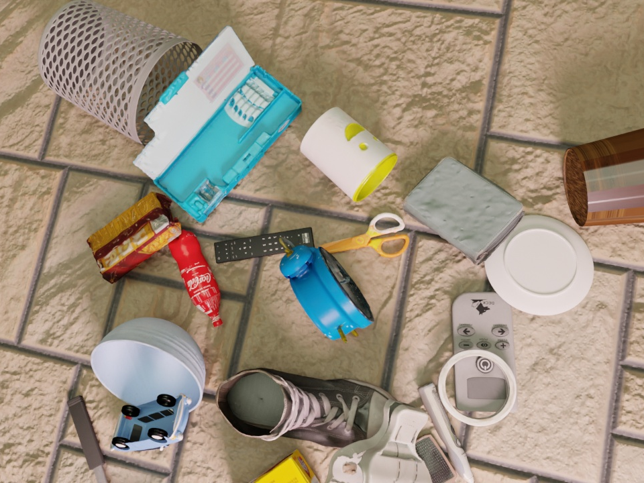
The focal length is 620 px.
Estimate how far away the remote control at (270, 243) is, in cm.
86.1
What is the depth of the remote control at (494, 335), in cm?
78.4
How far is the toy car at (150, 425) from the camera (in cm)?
78.2
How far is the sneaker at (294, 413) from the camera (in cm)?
75.7
